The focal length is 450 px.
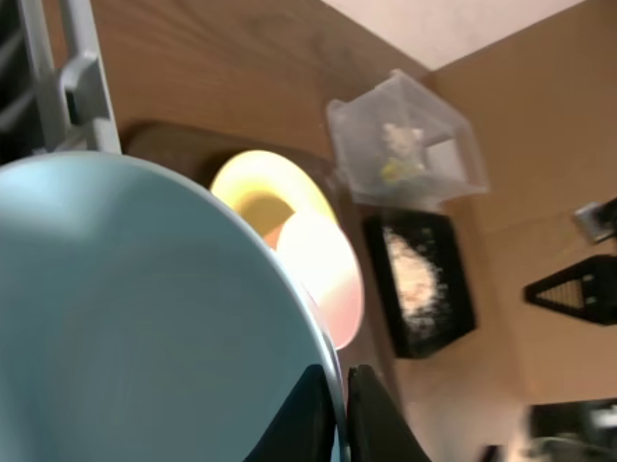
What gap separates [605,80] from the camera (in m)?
0.875

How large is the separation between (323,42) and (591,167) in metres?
0.637

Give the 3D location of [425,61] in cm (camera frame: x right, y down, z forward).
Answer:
(26.5, -38.2, 100.6)

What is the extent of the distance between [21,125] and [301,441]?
0.781 ft

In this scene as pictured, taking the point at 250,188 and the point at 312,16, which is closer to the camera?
the point at 250,188

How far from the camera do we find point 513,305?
3.300 feet

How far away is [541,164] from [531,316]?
0.341 m

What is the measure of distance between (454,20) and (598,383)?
0.815 m

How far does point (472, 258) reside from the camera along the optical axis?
3.025 ft

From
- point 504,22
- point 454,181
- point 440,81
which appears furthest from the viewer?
point 440,81

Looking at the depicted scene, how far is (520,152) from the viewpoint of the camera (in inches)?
38.33

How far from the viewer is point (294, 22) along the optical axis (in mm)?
583

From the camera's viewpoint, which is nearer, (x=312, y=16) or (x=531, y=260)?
(x=312, y=16)

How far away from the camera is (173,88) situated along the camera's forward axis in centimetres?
38.2

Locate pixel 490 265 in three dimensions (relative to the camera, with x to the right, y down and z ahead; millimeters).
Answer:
(422, 79, 1021)

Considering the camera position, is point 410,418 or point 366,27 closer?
point 410,418

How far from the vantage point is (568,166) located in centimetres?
92.2

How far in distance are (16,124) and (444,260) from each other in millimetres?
640

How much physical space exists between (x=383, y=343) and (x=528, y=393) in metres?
0.673

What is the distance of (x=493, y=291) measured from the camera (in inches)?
38.69

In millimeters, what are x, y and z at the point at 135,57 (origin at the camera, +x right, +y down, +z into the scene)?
(-134, -135, 358)

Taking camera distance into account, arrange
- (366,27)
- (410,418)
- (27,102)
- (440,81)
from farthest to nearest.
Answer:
(440,81) > (366,27) > (410,418) > (27,102)

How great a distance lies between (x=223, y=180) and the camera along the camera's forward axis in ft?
1.198
